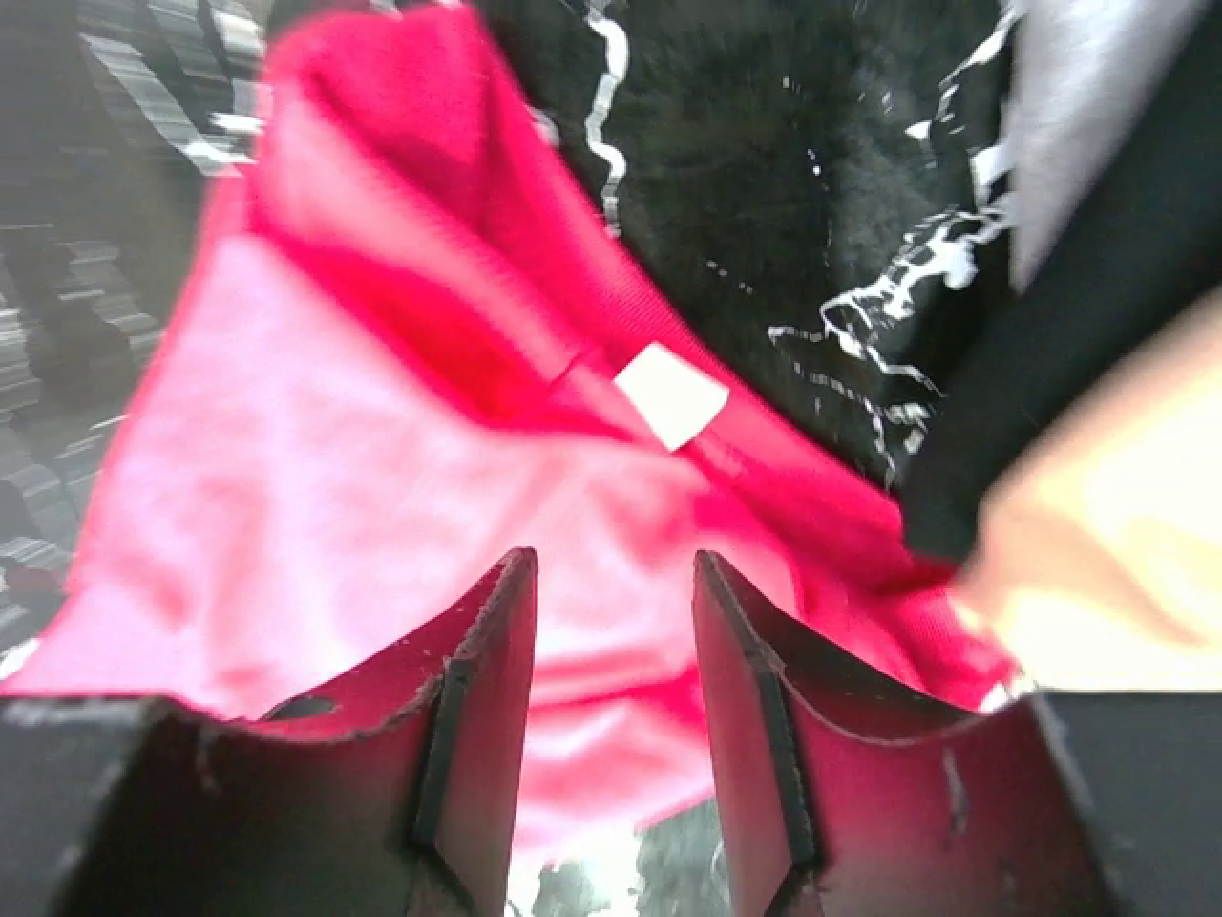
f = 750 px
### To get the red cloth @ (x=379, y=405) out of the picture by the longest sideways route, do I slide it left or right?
Right

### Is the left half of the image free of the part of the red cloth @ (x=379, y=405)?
No

